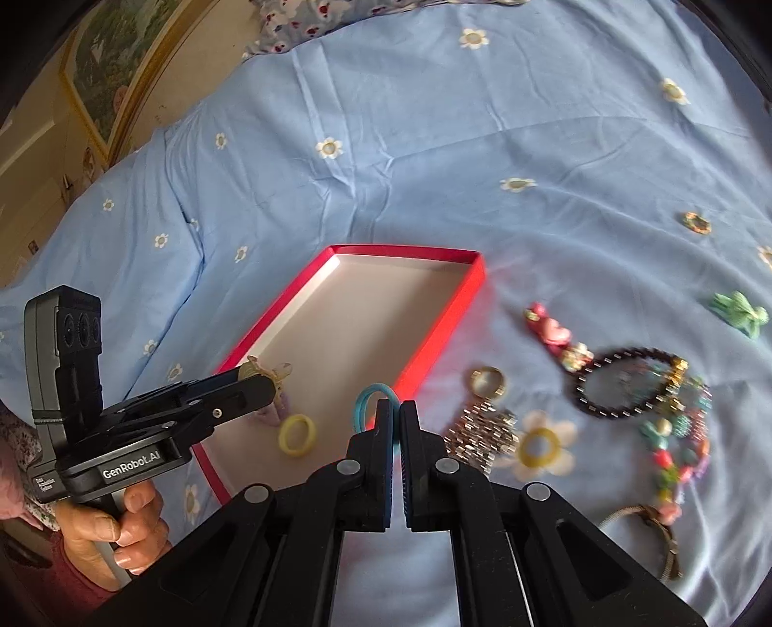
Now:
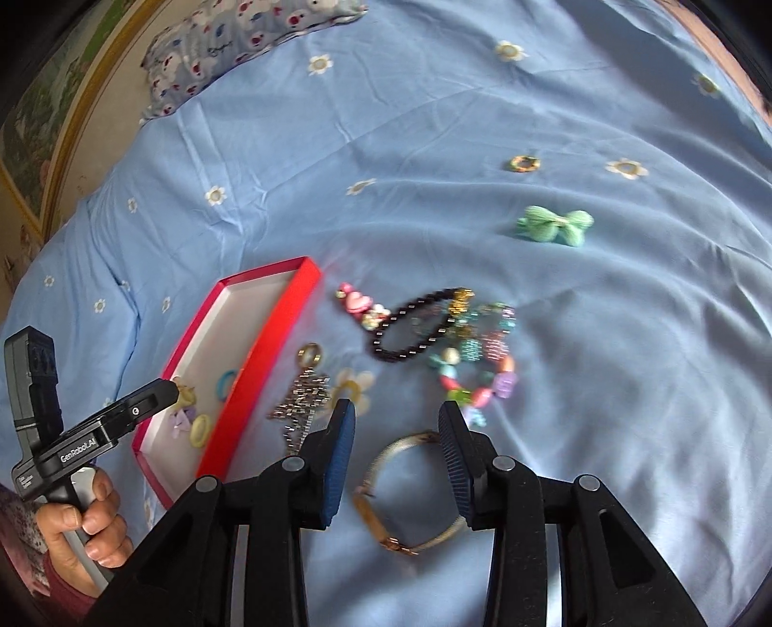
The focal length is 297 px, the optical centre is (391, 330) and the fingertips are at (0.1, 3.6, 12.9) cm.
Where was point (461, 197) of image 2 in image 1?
[652, 243]
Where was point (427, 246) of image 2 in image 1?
[634, 292]
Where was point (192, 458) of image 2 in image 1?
[276, 464]
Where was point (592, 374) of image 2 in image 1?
[750, 465]
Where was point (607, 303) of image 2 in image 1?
[766, 401]
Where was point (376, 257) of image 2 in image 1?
[567, 281]
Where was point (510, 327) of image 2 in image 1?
[707, 408]
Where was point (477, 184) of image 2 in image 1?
[663, 232]
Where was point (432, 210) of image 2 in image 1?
[619, 243]
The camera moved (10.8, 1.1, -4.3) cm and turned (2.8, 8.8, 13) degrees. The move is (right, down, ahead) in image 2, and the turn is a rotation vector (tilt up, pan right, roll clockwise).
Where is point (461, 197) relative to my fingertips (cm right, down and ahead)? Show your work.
Same point in image 1: (652, 243)
Lens distortion: too large to triangulate
Depth ≈ 24.7 cm
Right of the camera ≈ 6.4 cm
Down from the camera ≈ -12.1 cm
Offset = (right, down, depth) - fingertips = (6.4, -12.1, 24.7) - (0.1, 3.6, 12.9) = (6.3, -15.7, 11.8) cm
Would the fingertips close on that exact spot? no
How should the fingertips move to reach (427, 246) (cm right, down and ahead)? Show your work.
Same point in image 1: (634, 292)
Lens distortion: too large to triangulate
Depth ≈ 22.7 cm
Right of the camera ≈ 2.8 cm
Down from the camera ≈ -6.6 cm
Offset = (right, down, depth) - fingertips = (2.8, -6.6, 22.7) - (0.1, 3.6, 12.9) = (2.7, -10.2, 9.8) cm
Would the fingertips close on that exact spot? no
